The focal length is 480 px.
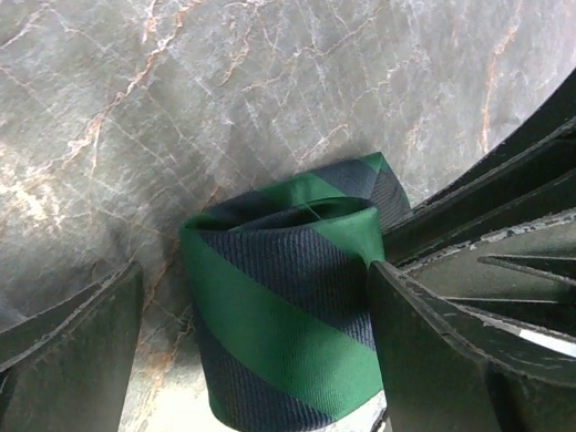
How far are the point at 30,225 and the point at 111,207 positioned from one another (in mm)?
25

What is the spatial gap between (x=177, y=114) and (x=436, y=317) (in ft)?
0.355

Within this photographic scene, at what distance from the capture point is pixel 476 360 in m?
0.078

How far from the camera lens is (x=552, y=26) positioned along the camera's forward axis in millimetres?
470

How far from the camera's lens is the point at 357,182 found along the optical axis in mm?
225

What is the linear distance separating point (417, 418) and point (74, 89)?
0.410ft

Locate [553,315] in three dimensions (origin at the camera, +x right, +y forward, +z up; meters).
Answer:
(0.093, 0.173, -0.035)

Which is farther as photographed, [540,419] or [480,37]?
[480,37]

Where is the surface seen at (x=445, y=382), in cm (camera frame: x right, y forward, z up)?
(2.8, 8.8, -3.0)

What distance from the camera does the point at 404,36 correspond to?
10.59 inches

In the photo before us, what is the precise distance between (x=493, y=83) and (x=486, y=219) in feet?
0.820

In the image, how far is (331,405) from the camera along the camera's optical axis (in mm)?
141

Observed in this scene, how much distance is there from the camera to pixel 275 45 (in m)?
0.196

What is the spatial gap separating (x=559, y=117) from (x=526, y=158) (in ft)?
0.055

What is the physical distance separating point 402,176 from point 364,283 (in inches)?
5.61

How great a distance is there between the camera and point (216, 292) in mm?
137

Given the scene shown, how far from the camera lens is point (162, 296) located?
16.2 centimetres

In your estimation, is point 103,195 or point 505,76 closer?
point 103,195

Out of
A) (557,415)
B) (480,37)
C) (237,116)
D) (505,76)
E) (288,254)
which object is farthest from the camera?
(505,76)

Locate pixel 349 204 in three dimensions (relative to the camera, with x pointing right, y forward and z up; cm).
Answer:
(2.0, 16.3, 0.4)

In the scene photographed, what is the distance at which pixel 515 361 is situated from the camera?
7.6 centimetres

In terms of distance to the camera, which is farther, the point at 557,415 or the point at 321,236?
the point at 321,236

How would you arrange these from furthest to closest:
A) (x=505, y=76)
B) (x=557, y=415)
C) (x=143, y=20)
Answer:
(x=505, y=76) → (x=143, y=20) → (x=557, y=415)
